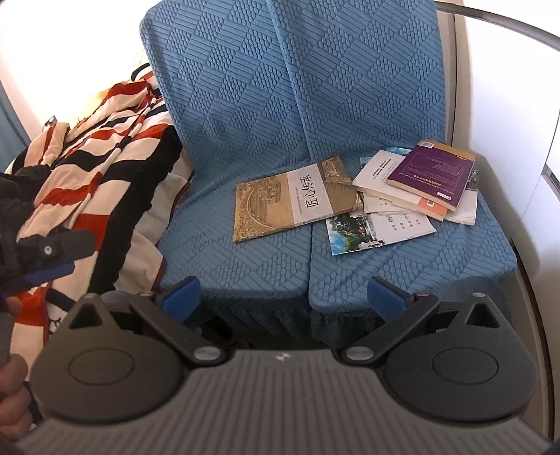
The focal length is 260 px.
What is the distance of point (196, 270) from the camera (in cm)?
49.9

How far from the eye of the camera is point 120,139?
28.93 inches

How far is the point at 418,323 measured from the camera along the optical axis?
0.214 feet

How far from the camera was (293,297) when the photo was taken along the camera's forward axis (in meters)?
0.425

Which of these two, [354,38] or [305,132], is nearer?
[354,38]

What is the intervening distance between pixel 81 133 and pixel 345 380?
161.1cm

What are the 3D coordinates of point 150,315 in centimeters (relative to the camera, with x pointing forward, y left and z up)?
(6.9, 4.2, -3.2)

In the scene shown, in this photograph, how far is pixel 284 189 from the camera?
60.4 cm

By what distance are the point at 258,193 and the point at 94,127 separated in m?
1.112

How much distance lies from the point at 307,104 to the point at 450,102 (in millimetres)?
433

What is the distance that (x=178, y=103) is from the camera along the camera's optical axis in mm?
604

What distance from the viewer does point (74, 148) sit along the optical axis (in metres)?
0.838

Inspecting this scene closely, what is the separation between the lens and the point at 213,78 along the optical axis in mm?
555

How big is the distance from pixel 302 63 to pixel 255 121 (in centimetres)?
20.1

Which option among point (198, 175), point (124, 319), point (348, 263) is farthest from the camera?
point (198, 175)

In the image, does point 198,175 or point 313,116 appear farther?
point 198,175

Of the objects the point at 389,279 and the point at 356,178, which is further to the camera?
the point at 356,178

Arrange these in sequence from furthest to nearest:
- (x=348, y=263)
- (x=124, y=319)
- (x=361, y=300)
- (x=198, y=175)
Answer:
(x=198, y=175) > (x=348, y=263) > (x=361, y=300) > (x=124, y=319)

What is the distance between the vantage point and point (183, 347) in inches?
2.20

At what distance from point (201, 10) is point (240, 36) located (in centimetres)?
12.2

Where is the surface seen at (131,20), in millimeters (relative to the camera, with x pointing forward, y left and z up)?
(1085, 999, 1269)

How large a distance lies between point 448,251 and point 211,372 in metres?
0.442

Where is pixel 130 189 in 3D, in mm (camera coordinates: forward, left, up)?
(543, 372, 60)
